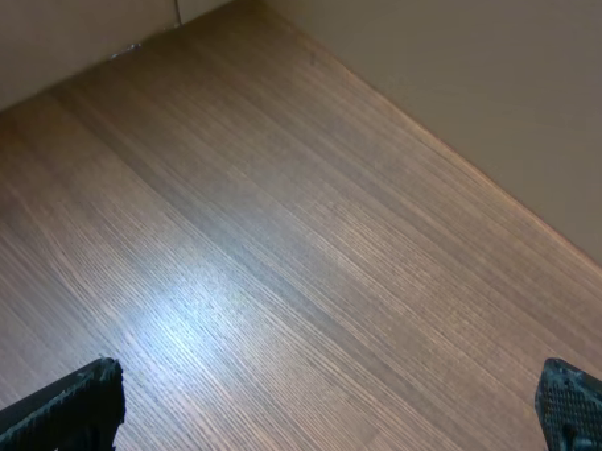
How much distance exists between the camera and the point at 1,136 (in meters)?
0.446

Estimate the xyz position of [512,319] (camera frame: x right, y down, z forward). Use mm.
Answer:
(199, 89, 386)

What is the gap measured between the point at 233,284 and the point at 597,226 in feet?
1.158

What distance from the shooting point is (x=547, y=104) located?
0.359 m

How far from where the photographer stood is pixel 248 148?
460mm

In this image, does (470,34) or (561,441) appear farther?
(470,34)

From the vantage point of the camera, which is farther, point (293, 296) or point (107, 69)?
point (107, 69)

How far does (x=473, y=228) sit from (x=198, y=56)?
37.3 cm

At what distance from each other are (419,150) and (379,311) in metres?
0.197

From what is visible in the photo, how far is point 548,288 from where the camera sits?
1.325 feet

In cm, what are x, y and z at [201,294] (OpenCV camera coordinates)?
(-8.6, 6.0, 38.0)

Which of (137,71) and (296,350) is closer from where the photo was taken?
(296,350)

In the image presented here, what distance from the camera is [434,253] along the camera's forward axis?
0.414 m

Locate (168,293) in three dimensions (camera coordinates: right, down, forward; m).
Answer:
(-0.113, 0.059, 0.379)

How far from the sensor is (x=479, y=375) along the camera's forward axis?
1.180 feet

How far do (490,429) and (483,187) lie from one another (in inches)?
9.64

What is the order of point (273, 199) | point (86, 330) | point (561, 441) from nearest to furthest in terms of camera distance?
1. point (561, 441)
2. point (86, 330)
3. point (273, 199)

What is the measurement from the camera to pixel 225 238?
40.7 cm

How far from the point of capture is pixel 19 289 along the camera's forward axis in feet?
1.223

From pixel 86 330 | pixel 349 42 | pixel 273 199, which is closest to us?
pixel 86 330

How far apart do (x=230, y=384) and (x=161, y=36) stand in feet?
1.369

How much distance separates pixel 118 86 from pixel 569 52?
445 mm

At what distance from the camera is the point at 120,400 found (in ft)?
0.321
